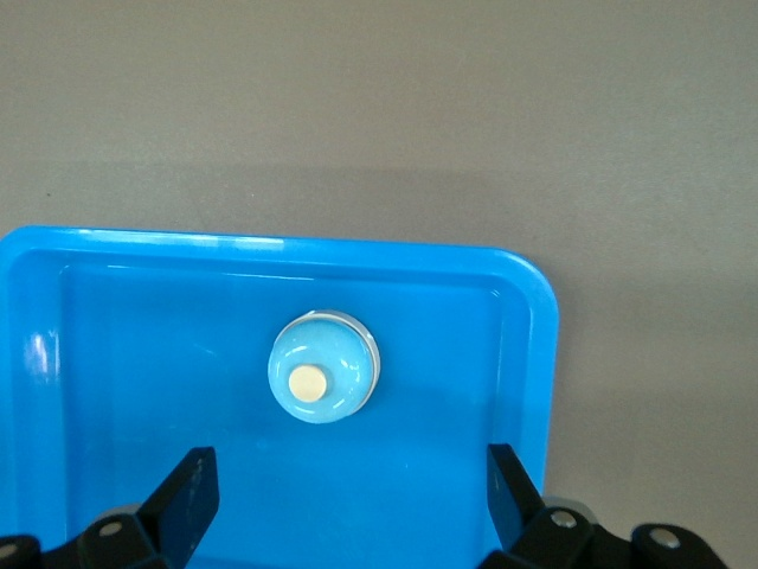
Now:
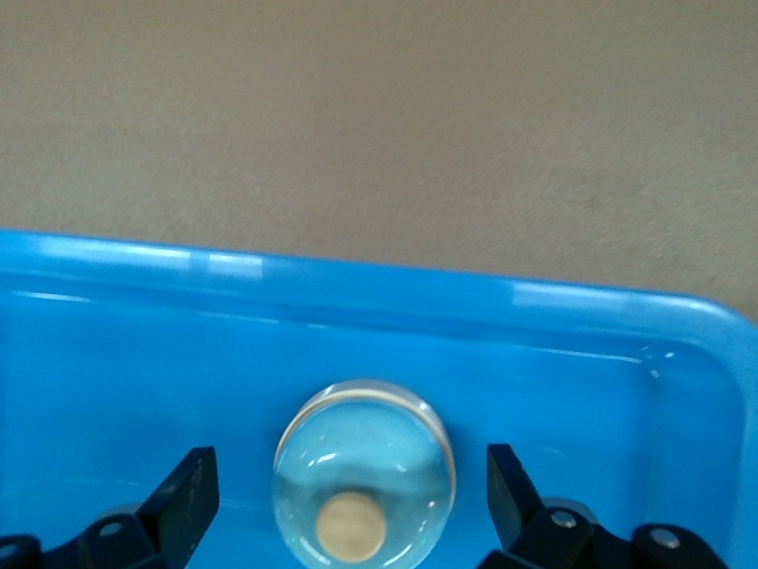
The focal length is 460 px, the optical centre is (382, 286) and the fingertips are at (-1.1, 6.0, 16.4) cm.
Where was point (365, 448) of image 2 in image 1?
[318, 345]
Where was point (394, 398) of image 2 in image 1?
[340, 319]
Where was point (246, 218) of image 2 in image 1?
[247, 213]
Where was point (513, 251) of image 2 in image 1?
[411, 225]
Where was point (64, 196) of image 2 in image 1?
[136, 205]
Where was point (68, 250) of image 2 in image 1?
[143, 239]
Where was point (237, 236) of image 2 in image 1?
[242, 225]
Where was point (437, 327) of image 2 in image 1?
[365, 275]
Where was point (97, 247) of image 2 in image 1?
[159, 236]
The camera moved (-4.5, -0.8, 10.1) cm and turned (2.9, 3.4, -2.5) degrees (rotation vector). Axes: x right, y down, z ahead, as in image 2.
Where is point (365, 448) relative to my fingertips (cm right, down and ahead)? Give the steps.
In image 1: (318, 345)
Lens distortion: small
Without the rotation = (318, 345) rotated by (-2.9, -3.4, 2.5) degrees = (286, 366)
Disparity in y = 366 - 448 = -82 px
Pixels from centre = 366 - 286 = 80 px
Depth = (focal length * move down - pixels from centre * move ahead) / disparity = (460 * (-0.8) - 80 * 10.1) / (-82) = (-368 - 808) / (-82) = -1176 / (-82) = 14.3 cm
Right of the camera = (x - centre x) * depth / focal length = (365 - 382) * 14.3 / 460 = -0.5 cm
Down from the camera = (y - centre y) * depth / focal length = (448 - 286) * 14.3 / 460 = 5.0 cm
From the fingertips = (right, down, depth) - fingertips = (-0.5, 5.0, 14.3) - (-1.1, 6.0, 16.4) = (0.6, -1.0, -2.1) cm
Would the fingertips close on that exact spot? maybe
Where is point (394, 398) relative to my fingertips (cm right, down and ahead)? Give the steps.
In image 1: (340, 319)
Lens distortion: small
Without the rotation = (340, 319) rotated by (-2.9, -3.4, 2.5) degrees = (310, 340)
Disparity in x = 310 - 394 = -84 px
Pixels from centre = 310 - 382 = -72 px
Depth = (focal length * move right - pixels from centre * move ahead) / disparity = (460 * (-4.5) - (-72) * 10.1) / (-84) = (-2070 - (-727.2)) / (-84) = -1342.8 / (-84) = 16.0 cm
Right of the camera = (x - centre x) * depth / focal length = (394 - 382) * 16.0 / 460 = 0.4 cm
Down from the camera = (y - centre y) * depth / focal length = (398 - 286) * 16.0 / 460 = 3.9 cm
From the fingertips = (right, down, depth) - fingertips = (0.4, 3.9, 16.0) - (-1.1, 6.0, 16.4) = (1.5, -2.1, -0.4) cm
Would the fingertips close on that exact spot? no
